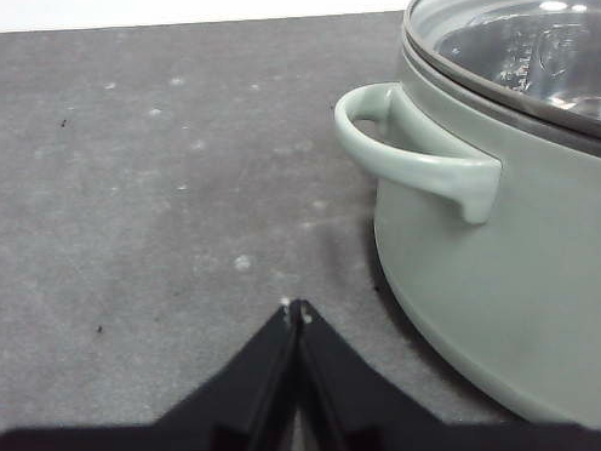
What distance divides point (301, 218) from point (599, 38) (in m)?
0.20

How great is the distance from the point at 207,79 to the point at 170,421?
0.51m

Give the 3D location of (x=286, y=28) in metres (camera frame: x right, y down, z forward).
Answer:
(-0.017, -0.244, 0.675)

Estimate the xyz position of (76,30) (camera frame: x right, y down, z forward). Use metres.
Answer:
(-0.280, -0.244, 0.682)

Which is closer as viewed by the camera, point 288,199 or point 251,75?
point 288,199

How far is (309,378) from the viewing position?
0.326 ft

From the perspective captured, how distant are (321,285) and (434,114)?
0.437 feet

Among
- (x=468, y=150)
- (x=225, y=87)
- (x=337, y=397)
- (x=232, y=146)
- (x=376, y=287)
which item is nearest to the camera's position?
(x=337, y=397)

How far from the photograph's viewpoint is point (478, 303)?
0.21 metres

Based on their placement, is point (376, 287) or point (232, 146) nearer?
point (376, 287)

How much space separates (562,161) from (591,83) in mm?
207

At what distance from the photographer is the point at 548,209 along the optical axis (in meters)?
0.17

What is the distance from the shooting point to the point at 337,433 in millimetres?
78

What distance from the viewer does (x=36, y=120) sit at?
48.0 centimetres

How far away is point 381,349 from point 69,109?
1.234 ft

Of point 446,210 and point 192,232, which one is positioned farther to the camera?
point 192,232

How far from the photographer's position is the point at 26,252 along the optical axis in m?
0.33

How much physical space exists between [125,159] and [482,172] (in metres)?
0.31

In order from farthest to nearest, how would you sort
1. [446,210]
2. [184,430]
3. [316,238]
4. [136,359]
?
[316,238], [136,359], [446,210], [184,430]

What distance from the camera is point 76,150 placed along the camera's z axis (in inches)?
17.12

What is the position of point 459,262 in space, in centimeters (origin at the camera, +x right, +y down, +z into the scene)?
(6.1, 1.4, 21.1)

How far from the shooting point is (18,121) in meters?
0.48

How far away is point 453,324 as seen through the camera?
0.745 ft
